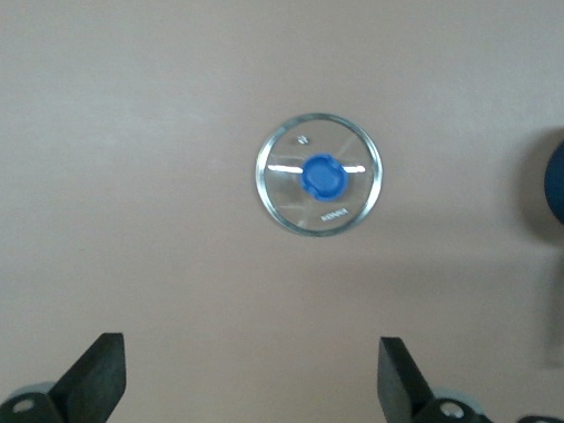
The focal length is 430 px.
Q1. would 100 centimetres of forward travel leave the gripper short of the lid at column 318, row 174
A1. no

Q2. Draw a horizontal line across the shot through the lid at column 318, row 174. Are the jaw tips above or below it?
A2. below

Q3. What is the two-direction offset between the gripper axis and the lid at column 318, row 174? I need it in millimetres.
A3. 60 millimetres to the right and 59 millimetres up

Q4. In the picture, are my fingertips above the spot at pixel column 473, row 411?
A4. yes

